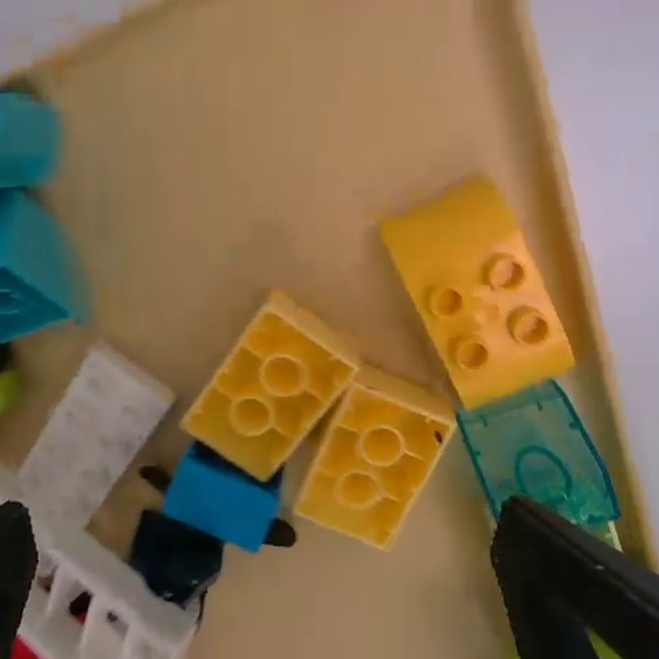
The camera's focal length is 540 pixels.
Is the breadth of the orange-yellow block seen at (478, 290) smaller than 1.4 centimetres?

no

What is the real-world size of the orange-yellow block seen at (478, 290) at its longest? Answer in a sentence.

The estimated length of the orange-yellow block seen at (478, 290) is 6.0 centimetres.

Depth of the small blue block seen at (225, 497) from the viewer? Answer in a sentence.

In this image, the depth of the small blue block seen at (225, 497) is roughly 16.2 centimetres.

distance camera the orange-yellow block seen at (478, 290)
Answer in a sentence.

The distance from the camera to the orange-yellow block seen at (478, 290) is 14.3 centimetres.

